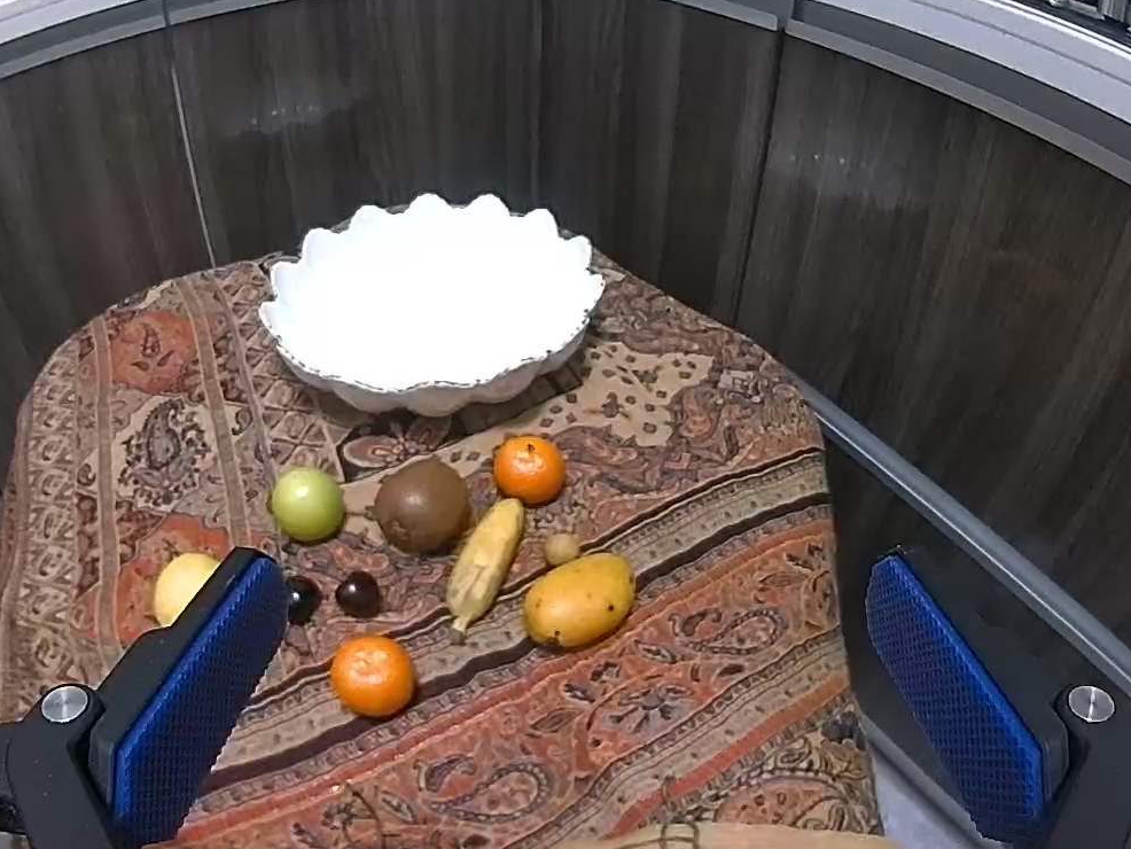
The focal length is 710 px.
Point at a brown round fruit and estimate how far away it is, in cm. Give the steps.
Position in the image: (422, 505)
Edges: (382, 531), (465, 484)
Size in pixels = √((465 - 382)² + (531 - 484)²) = 95 px
True size ≈ 6.0 cm
Depth = focal length · true size / size in pixels = 710 · 6.0 / 95 = 44.8 cm
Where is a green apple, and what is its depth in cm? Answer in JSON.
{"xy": [307, 499], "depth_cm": 42.2}
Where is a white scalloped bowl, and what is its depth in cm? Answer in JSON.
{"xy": [435, 308], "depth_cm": 64.3}
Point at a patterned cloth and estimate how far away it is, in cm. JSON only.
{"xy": [333, 826], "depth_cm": 28.5}
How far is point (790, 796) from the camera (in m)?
0.272
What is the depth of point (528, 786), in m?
0.320
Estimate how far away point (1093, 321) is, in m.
0.384
